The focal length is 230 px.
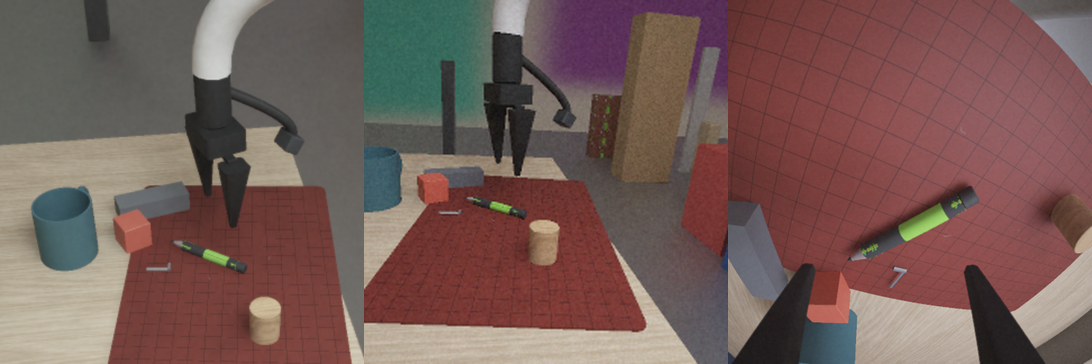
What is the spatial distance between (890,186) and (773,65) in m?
0.110

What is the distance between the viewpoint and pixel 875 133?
13.6 cm

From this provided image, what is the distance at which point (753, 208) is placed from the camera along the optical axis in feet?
0.481

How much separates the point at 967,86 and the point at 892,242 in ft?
0.391

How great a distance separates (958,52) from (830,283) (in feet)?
0.685

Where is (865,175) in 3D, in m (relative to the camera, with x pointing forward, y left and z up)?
(0.150, 0.029, 0.004)

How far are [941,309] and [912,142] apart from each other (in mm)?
234

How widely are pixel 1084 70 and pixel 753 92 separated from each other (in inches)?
46.52

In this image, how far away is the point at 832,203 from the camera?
0.523 feet

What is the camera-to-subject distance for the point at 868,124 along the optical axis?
13.2 centimetres

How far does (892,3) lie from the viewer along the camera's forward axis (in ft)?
0.317

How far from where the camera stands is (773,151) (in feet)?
0.436

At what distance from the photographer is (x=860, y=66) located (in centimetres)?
11.4

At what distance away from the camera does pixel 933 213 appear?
0.524 feet

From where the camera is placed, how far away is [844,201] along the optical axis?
0.523ft

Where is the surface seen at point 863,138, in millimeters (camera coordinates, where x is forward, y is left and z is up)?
(136, 28, 27)

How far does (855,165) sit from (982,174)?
0.290ft

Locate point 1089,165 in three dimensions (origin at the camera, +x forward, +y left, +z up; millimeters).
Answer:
(167, -167, 16)
